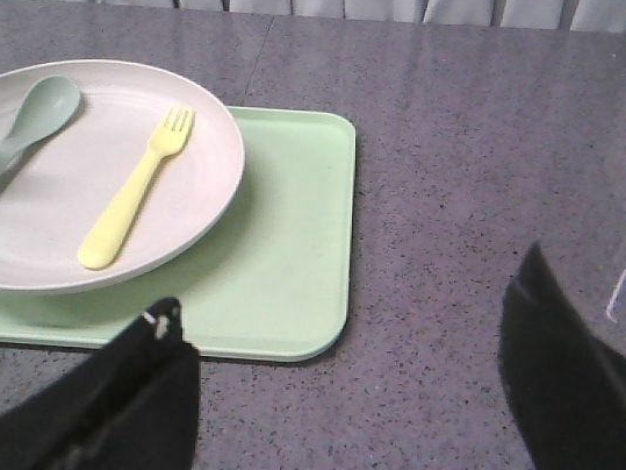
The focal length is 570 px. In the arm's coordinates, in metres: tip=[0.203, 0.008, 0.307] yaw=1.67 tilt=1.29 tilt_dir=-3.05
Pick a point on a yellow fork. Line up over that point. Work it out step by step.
Yellow fork: pixel (102, 242)
Where the gripper would land: below the picture
Error right in the picture ≈ -0.163 m
Error up in the picture ≈ 0.219 m
Picture right, in the arm's axes = (cos(yaw), sin(yaw)) = (cos(1.67), sin(1.67)) = (-0.099, 0.995)
Picture up, in the arm's axes = (-sin(yaw), cos(yaw)) = (-0.995, -0.099)
Move = error right · picture right + error up · picture up = -0.163 · (-0.099, 0.995) + 0.219 · (-0.995, -0.099) = (-0.202, -0.184) m
Target = tip + move = (0.203, 0.008) + (-0.202, -0.184) = (0.001, -0.176) m
Length of the move = √((-0.202)² + (-0.184)²) = 0.273 m
Already lined up (within 0.02 m)? 0.273 ≥ 0.02, so no
